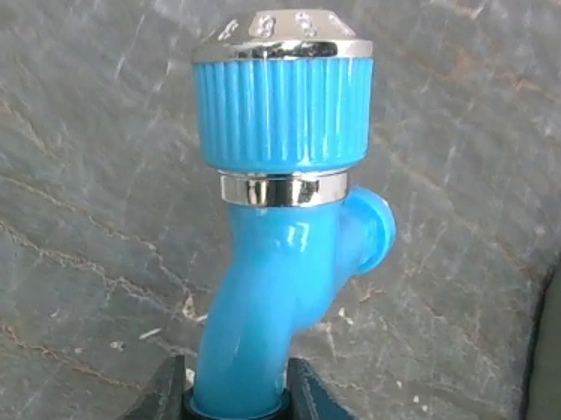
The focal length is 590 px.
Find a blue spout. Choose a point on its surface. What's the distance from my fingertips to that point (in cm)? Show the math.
Where the fingertips would meet: pixel (240, 371), depth: about 14.9 cm
Blue spout: pixel (296, 254), depth: about 12.1 cm
Forward = object depth - fingertip depth = 12.1 - 14.9 = -2.8 cm
Right of the fingertips: about 1.2 cm
Down from the fingertips: about -2.8 cm
Distance = sqrt(forward^2 + right^2 + down^2) = sqrt((-2.8)^2 + 1.2^2 + (-2.8)^2) = 4.1 cm
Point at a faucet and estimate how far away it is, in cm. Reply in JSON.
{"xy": [282, 77], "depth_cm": 10.6}
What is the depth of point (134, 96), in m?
0.21
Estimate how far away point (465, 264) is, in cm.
29.4
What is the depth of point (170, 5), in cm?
21.4
